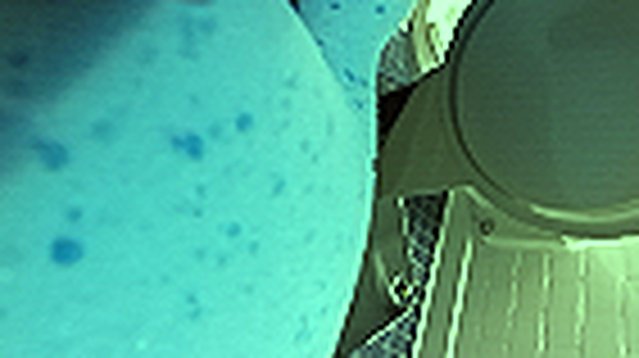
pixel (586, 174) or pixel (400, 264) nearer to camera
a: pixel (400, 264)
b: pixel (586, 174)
b
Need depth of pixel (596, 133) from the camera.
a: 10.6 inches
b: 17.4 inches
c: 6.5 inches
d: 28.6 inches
c
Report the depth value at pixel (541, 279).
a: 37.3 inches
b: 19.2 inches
a
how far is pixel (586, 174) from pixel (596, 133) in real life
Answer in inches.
0.7 inches.
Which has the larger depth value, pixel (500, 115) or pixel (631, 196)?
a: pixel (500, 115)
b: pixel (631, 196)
a
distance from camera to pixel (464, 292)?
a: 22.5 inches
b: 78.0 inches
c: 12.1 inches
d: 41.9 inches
d
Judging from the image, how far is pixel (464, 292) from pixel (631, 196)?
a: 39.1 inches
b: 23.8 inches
a
